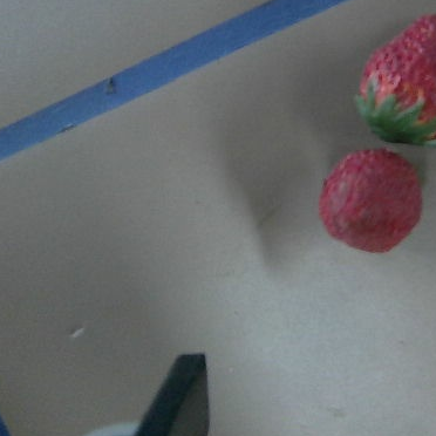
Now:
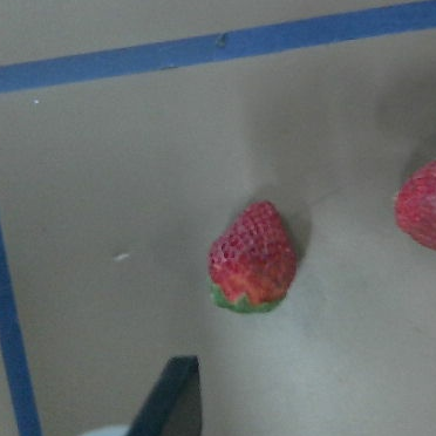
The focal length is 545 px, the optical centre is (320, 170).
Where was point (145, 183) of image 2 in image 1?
[79, 252]
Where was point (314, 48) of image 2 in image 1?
[206, 67]
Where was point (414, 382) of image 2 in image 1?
[414, 400]
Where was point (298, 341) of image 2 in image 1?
[278, 381]
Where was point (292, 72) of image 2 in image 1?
[190, 98]
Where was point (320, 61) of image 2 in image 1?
[216, 79]
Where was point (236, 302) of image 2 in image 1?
hidden
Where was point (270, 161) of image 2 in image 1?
[195, 198]
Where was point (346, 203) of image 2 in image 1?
[286, 223]
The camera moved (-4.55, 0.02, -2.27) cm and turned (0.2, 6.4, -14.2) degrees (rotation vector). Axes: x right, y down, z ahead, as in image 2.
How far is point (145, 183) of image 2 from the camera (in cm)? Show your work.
Match in image 1: (79, 252)
Lens distortion: small
Corrected for the turn = (79, 252) rotated by (-0.2, -6.4, 14.2) degrees = (-12, 186)
Disparity in x = -12 - 145 = -157 px
Pixels from centre = -12 - 320 = -332 px
Depth = (focal length * move right - pixels from centre * move ahead) / disparity = (545 * (-4.55) - (-332) * (-2.27)) / (-157) = (-2479.75 - 753.64) / (-157) = -3233.39 / (-157) = 20.6 cm
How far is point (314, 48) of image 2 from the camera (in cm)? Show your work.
Match in image 1: (206, 67)
Lens distortion: small
Corrected for the turn = (206, 67) rotated by (-0.2, -6.4, 14.2) degrees = (171, 33)
Disparity in x = 171 - 314 = -143 px
Pixels from centre = 171 - 320 = -149 px
Depth = (focal length * move right - pixels from centre * move ahead) / disparity = (545 * (-4.55) - (-149) * (-2.27)) / (-143) = (-2479.75 - 338.23) / (-143) = -2817.98 / (-143) = 19.7 cm
